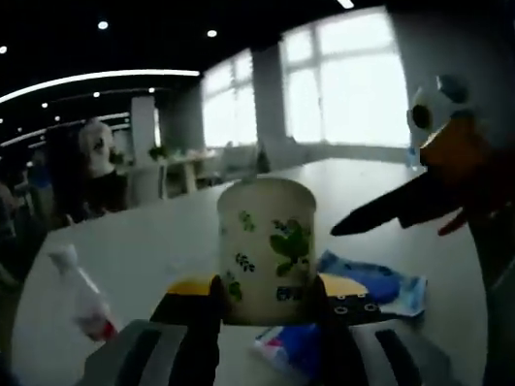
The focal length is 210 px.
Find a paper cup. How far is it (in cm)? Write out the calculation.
Location: (267, 213)
Opposite edges: (219, 251), (313, 251)
Apparent span = 313 - 219 = 94 px
Physical span ≈ 5.1 cm
Distance = focal length × physical span / apparent span = 210 × 5.1 / 94 = 11.4 cm
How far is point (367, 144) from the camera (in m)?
2.150
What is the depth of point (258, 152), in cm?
273.9
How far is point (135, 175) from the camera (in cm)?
128.0
